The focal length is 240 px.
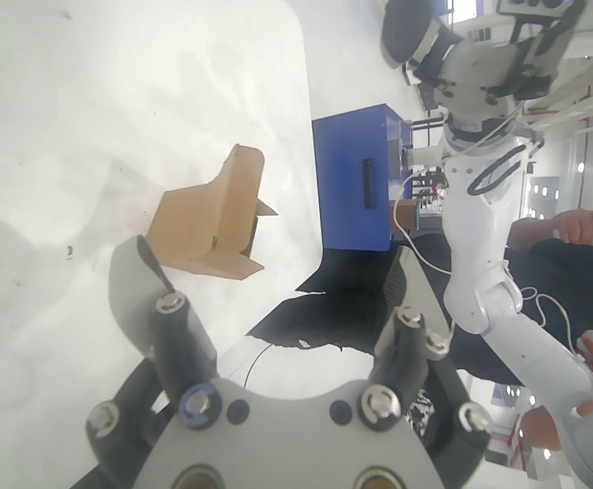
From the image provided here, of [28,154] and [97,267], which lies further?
[97,267]

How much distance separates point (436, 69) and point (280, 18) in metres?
0.41

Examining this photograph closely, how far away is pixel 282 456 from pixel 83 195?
260 mm

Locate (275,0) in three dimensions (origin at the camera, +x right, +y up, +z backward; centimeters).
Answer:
(-4.0, 46.7, -43.8)

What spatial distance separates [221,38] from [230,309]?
0.40 m

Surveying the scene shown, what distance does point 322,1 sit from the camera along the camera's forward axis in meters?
2.07

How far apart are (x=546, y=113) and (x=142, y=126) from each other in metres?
8.12

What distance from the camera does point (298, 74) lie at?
1.710ft

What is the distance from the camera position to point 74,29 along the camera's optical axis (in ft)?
0.61

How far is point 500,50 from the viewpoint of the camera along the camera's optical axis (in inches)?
7.21

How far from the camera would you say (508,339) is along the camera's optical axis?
0.41 m

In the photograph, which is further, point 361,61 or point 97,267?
point 361,61

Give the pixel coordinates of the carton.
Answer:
(209,226)

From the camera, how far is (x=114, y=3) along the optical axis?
211mm

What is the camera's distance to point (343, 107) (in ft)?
8.59

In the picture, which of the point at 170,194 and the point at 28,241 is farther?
the point at 170,194

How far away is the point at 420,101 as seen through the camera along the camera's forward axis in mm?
6168

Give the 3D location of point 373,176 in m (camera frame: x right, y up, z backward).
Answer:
(0.213, 0.189, -0.677)
